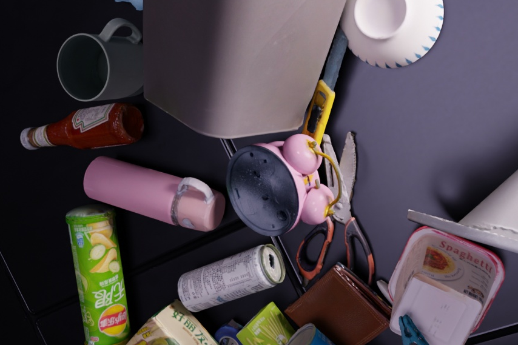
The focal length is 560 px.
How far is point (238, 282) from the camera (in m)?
0.735
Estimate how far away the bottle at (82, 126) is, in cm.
81.0
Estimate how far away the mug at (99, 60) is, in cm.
73.2
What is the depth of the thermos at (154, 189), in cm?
76.9
